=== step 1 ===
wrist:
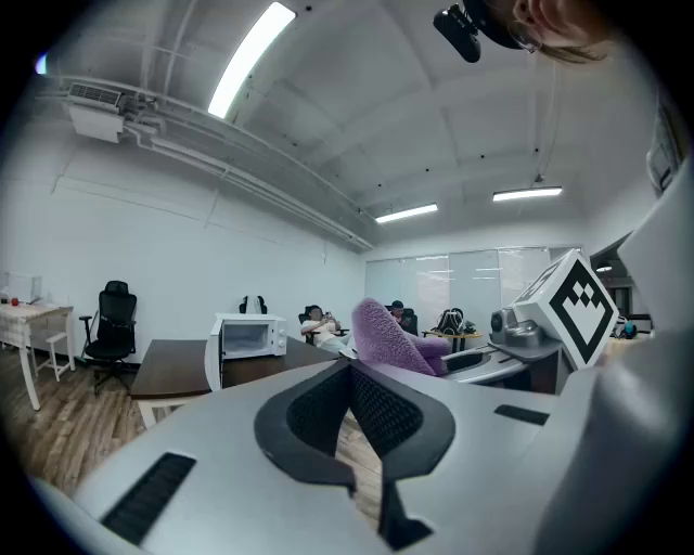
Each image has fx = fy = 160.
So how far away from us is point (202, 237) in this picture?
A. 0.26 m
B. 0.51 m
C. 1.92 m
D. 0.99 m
C
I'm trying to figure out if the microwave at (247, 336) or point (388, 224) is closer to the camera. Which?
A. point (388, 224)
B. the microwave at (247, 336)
B
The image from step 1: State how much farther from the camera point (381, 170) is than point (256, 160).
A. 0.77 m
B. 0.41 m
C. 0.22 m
A
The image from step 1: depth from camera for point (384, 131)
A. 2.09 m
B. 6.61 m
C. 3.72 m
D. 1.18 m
A
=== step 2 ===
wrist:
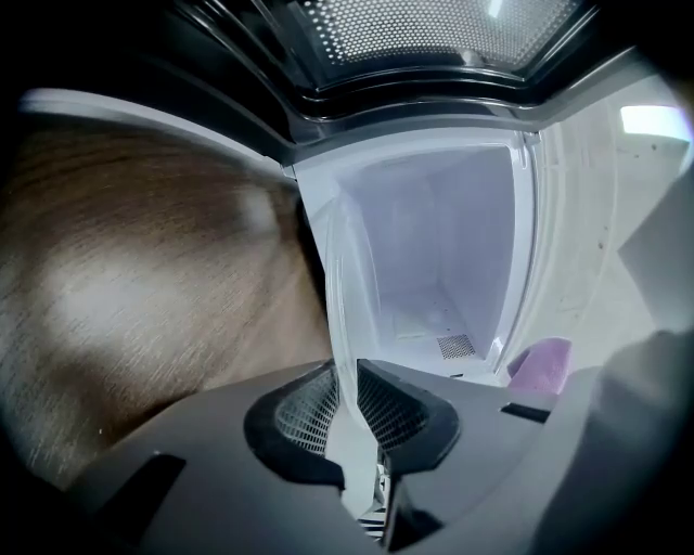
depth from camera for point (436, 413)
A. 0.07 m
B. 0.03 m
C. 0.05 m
C
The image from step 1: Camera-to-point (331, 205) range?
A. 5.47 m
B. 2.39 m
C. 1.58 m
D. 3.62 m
D
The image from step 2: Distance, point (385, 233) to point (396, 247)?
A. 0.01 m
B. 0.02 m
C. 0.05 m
C
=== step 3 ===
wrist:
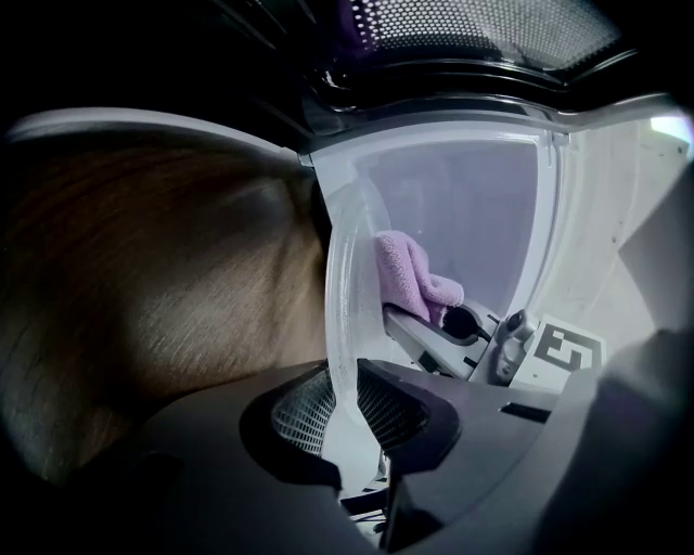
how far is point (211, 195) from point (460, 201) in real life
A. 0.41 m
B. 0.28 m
A
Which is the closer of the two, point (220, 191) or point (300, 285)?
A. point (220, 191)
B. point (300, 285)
A
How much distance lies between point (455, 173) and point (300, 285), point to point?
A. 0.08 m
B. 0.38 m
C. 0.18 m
B
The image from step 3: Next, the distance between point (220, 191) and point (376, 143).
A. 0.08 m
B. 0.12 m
B
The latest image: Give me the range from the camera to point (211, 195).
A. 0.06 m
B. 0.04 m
A
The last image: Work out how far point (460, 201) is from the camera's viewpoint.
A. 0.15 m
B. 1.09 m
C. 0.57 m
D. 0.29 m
D
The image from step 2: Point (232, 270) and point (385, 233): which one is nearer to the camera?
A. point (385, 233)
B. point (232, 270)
B
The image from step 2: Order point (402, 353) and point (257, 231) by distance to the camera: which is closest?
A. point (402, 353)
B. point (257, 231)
B
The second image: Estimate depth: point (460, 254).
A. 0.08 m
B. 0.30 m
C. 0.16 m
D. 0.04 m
B
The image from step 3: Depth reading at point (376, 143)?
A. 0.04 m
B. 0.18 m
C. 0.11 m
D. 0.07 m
C
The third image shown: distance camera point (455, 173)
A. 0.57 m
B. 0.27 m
B
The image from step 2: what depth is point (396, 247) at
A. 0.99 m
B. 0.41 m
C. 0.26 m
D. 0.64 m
B
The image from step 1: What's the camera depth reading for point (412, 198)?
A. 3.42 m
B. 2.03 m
A
